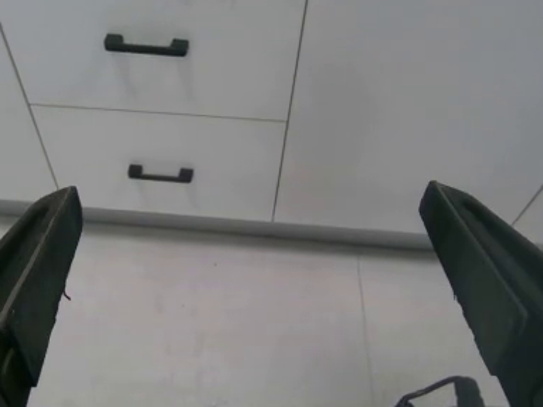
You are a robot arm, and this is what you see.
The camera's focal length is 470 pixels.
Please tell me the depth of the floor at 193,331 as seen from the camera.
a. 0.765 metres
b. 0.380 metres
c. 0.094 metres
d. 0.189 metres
a
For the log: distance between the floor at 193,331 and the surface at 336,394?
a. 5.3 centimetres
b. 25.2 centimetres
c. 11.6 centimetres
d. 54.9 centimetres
b
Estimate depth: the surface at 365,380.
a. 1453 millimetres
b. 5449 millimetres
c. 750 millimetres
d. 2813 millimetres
c
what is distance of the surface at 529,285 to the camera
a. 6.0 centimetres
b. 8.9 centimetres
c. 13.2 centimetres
b
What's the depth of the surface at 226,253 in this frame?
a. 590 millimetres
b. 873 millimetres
b
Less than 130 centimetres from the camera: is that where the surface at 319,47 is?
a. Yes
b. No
a
